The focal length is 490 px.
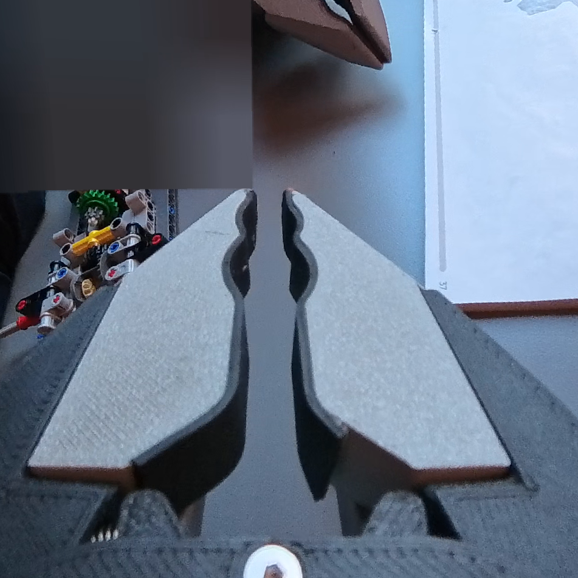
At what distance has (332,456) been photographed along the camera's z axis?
7.4 cm

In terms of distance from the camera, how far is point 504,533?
2.43 inches

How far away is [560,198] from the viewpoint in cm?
17.5

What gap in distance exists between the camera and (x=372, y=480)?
0.071 metres

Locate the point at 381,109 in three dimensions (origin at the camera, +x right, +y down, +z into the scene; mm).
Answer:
(46, -93, 240)

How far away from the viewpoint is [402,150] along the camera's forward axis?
0.221m

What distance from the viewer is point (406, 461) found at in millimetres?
68

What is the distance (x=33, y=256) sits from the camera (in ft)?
1.004

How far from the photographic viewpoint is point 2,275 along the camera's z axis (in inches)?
11.61

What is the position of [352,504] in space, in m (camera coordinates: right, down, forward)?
(0.018, 0.062, 0.153)

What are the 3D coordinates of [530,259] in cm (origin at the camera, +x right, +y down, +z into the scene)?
(8.1, -1.2, 16.9)

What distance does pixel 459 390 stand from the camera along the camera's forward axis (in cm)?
7.8
